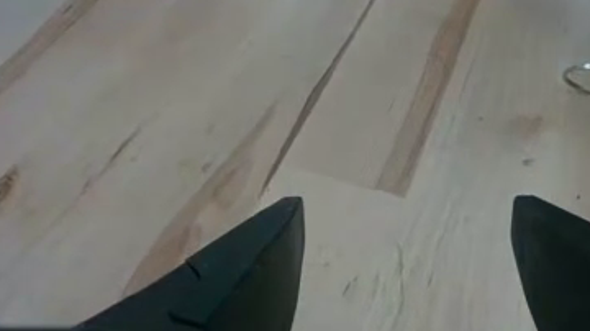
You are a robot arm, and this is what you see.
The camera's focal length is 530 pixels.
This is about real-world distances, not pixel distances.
The spot at (412, 87) and the spot at (503, 130): distance?
=> Best guess: 1.5 inches.
The spot at (31, 321) or the spot at (418, 13): which one is farther away from the camera?
=> It would be the spot at (418, 13).
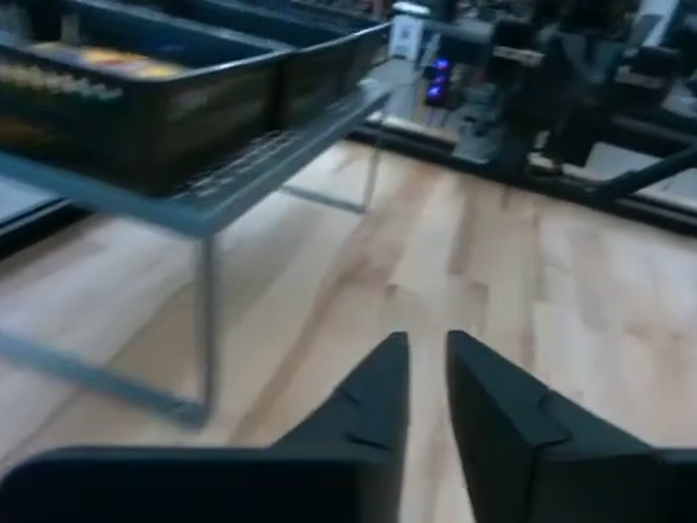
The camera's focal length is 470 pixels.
The spot at (567, 349) and the spot at (549, 297): distance?
=> Best guess: 2.9 inches.
The spot at (445, 308) or the spot at (302, 61): which one is farther away from the camera?
=> It would be the spot at (445, 308).
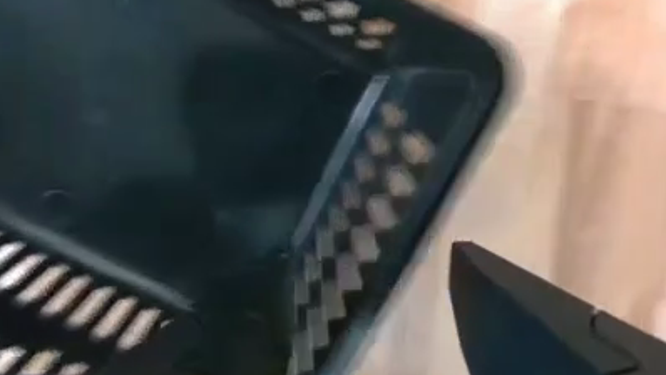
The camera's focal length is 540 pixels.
The spot at (405, 228) and the spot at (454, 7): distance?
=> Best guess: 2.3 inches.
The spot at (141, 261) or the spot at (454, 7): which one is farther away from the camera?
=> It would be the spot at (141, 261).
